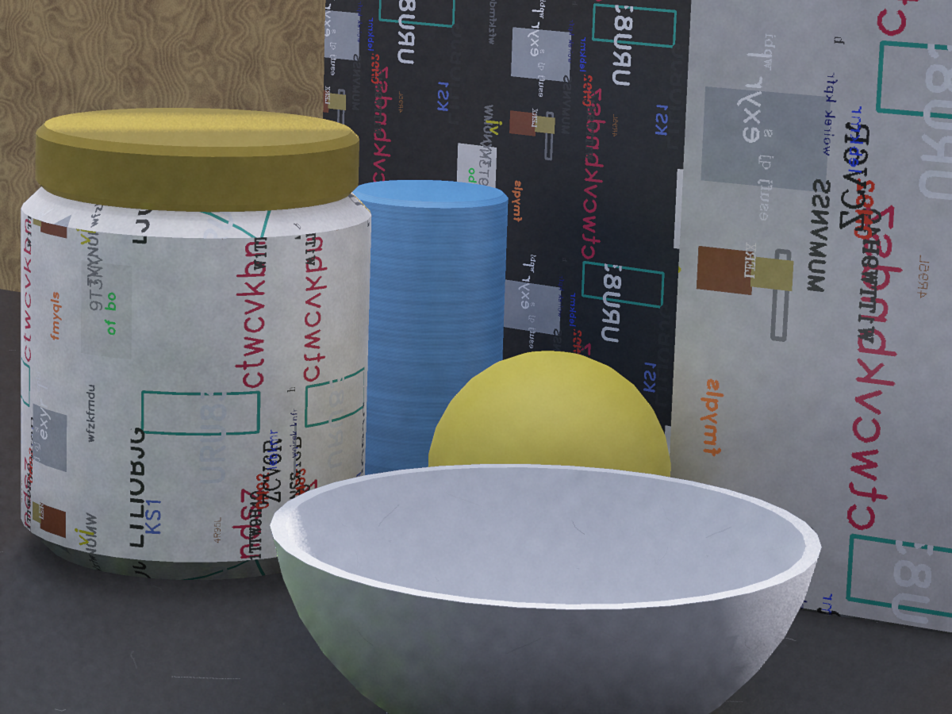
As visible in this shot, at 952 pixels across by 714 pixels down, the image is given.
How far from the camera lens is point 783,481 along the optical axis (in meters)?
0.66

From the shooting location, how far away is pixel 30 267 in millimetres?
671

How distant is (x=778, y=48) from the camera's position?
64.0 centimetres

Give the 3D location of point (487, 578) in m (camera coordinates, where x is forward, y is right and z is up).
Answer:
(0.614, 0.002, -0.047)

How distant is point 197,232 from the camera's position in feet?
2.13

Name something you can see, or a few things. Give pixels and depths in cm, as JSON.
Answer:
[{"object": "jar", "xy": [189, 334], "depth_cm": 65.1}]

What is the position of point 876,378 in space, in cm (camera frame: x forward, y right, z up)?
(64.3, 8.9, -0.5)

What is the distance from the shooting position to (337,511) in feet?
1.96

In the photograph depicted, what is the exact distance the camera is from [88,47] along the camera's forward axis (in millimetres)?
1284

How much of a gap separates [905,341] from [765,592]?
4.77 inches

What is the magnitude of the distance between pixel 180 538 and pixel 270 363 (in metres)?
0.04

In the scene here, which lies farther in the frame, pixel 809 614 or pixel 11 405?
pixel 11 405

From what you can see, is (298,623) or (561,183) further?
(561,183)

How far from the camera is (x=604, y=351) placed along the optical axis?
30.86 inches

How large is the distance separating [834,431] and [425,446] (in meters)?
0.13

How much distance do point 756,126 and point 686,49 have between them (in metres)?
0.11

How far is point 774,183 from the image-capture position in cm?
64.6
